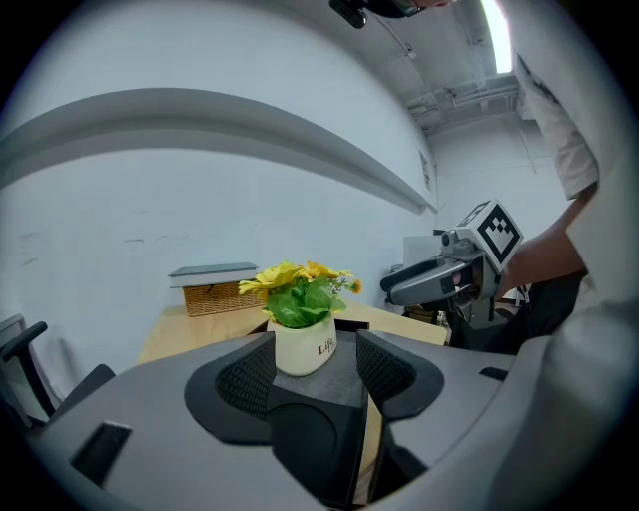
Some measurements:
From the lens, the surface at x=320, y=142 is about 0.71m away.
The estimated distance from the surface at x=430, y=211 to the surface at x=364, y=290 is 2.11m.
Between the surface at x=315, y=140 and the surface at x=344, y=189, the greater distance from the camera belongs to the surface at x=344, y=189.
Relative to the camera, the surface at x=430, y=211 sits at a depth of 2.15m.
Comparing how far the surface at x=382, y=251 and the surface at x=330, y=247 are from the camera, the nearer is the surface at x=330, y=247.
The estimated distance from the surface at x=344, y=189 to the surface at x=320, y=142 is 0.33m.
